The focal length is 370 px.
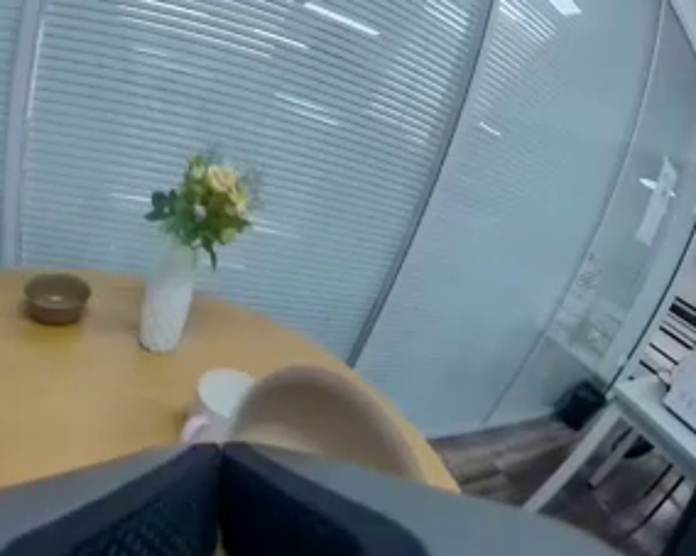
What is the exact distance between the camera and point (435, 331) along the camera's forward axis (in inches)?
56.81

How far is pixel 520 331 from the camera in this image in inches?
69.98

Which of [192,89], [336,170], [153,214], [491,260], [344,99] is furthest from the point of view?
[491,260]

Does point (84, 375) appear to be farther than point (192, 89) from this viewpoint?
No

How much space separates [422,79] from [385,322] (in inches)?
29.53

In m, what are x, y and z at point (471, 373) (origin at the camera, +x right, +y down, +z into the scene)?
(0.573, 0.428, 1.737)

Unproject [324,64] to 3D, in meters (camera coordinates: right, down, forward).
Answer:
(-0.030, -0.502, 0.813)

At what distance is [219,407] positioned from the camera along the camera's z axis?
36.9 cm

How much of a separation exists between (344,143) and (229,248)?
1.324ft

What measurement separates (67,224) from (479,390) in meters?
1.870

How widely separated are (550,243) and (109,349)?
1.647 metres

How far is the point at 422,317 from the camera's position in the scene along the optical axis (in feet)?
4.475

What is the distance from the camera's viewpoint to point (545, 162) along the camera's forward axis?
1.332 meters

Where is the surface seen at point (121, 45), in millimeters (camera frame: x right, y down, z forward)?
(-431, -490, 575)

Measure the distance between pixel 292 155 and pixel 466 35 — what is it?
0.616 m

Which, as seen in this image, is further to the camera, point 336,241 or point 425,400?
point 425,400

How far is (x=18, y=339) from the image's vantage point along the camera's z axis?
39.4cm

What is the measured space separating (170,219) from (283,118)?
18.33 inches

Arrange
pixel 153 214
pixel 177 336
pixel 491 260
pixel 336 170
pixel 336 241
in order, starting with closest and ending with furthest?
pixel 153 214, pixel 177 336, pixel 336 170, pixel 336 241, pixel 491 260

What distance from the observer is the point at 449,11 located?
0.903 meters

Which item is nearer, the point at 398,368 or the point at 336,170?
the point at 336,170

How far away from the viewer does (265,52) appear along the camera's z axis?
2.412 feet

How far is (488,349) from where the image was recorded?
67.02 inches
